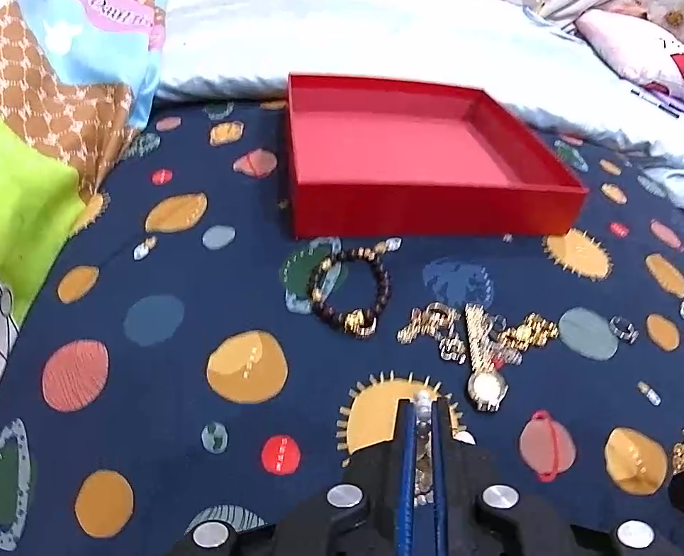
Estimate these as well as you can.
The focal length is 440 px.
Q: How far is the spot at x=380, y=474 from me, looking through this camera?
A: 81 millimetres.
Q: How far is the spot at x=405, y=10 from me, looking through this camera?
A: 906 millimetres.
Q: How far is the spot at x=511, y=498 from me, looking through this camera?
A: 65 millimetres.
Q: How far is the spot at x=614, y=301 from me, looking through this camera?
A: 304 millimetres.
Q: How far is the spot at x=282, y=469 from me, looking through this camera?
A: 197 millimetres.
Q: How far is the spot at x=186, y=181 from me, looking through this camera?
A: 367 millimetres.
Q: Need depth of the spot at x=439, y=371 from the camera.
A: That's 247 millimetres.
